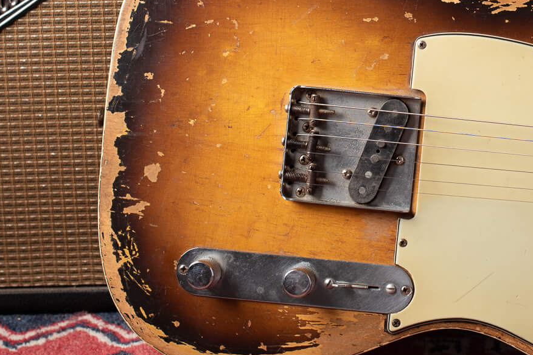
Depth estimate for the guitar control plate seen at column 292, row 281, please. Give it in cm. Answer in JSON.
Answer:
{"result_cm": 82.7}
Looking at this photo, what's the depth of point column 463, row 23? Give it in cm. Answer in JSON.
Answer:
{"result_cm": 84.0}
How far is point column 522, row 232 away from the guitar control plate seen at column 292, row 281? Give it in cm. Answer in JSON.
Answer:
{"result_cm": 15.8}
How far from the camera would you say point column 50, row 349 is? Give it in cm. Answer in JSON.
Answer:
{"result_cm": 91.1}
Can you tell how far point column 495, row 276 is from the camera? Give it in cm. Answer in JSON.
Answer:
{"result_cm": 83.2}
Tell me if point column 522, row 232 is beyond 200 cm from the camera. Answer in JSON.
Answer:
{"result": false}
